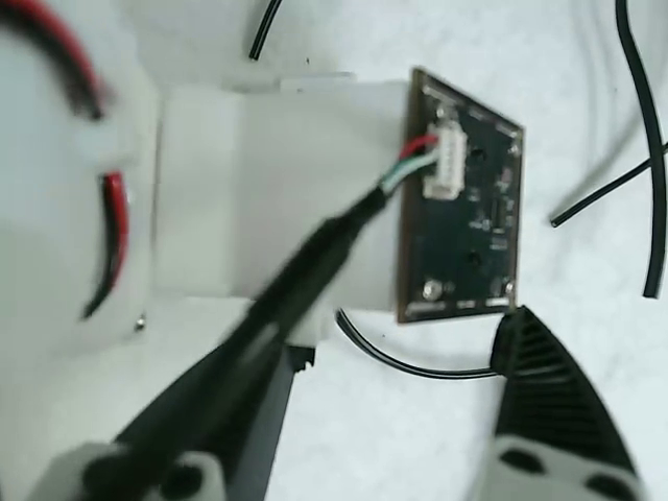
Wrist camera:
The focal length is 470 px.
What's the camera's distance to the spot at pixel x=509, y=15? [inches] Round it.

8 inches

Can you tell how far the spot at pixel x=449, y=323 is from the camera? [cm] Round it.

20 centimetres

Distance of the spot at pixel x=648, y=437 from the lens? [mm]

223 millimetres

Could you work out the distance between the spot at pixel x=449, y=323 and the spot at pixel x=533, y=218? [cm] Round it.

6 centimetres

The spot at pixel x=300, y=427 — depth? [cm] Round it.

18 centimetres

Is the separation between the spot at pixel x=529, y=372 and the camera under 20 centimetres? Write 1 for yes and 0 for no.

1

